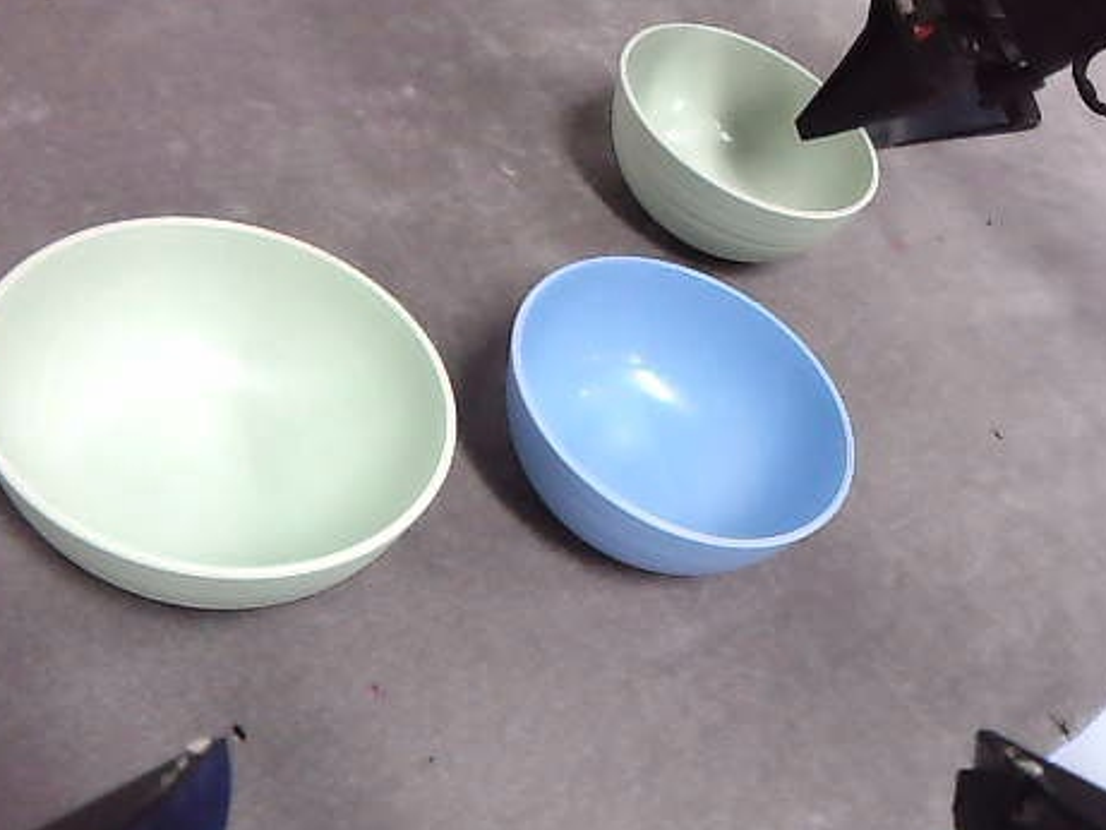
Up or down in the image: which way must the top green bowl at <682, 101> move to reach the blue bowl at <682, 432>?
down

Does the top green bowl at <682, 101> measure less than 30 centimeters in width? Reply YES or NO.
YES

